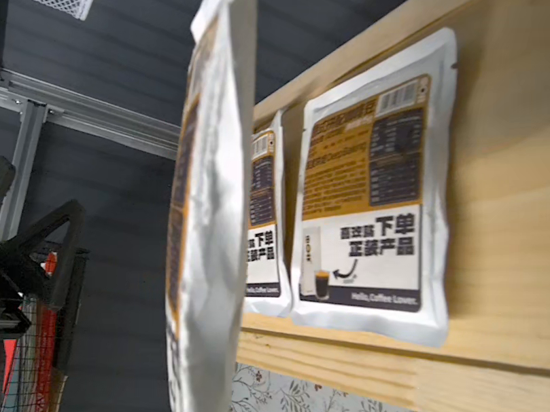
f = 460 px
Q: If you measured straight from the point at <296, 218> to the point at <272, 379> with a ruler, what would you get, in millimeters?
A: 425 mm
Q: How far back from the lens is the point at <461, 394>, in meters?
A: 0.176 m
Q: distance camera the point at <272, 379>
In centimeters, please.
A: 63.2 cm
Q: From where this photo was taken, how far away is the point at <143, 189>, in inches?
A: 32.4 in
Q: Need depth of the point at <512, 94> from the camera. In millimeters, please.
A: 186 mm
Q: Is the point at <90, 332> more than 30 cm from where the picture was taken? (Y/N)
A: Y
